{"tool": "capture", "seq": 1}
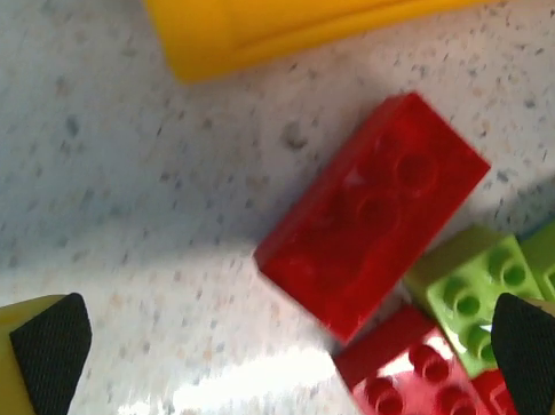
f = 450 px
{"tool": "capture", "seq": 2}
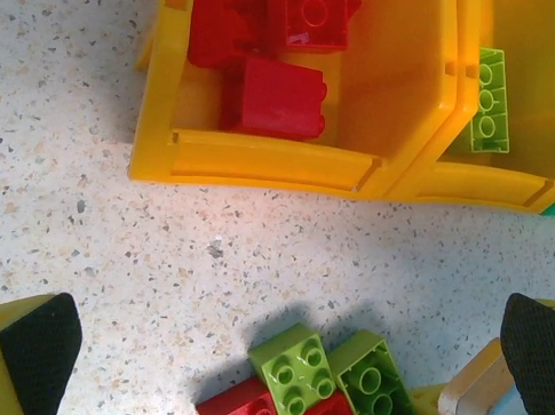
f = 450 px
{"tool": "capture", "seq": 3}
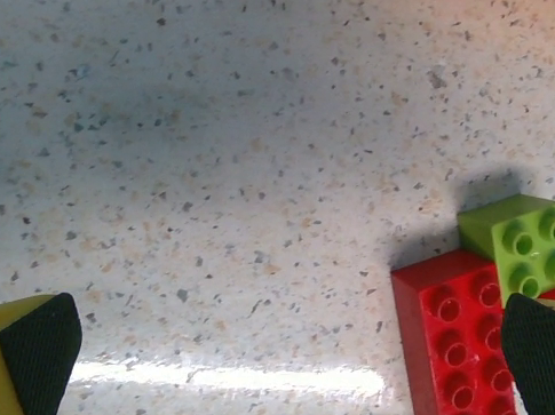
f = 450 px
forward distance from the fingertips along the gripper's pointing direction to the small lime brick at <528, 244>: 5.7 centimetres.
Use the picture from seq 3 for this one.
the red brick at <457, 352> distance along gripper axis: 3.7 centimetres.
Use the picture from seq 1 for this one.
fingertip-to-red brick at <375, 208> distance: 4.4 centimetres.
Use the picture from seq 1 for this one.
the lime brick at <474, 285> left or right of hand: Right.
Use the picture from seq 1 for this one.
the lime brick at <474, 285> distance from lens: 12.8 centimetres.
